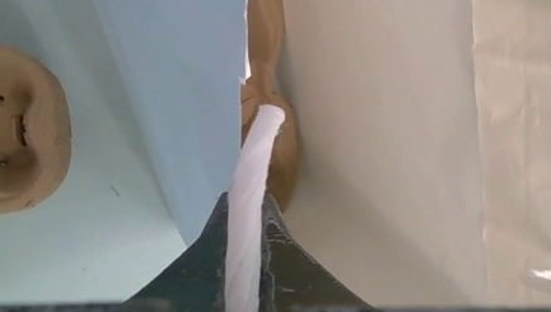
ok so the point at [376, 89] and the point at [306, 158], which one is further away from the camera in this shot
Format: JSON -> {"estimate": "point at [306, 158]"}
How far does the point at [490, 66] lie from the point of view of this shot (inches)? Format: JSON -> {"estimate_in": 7.7}
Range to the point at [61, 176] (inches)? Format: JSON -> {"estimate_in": 14.2}
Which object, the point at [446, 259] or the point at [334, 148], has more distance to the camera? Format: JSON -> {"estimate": "point at [334, 148]"}
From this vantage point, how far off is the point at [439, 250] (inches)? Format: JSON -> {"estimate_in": 10.1}
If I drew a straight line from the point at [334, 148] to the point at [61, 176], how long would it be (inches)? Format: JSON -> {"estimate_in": 7.2}
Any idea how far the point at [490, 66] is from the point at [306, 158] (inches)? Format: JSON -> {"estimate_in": 7.5}
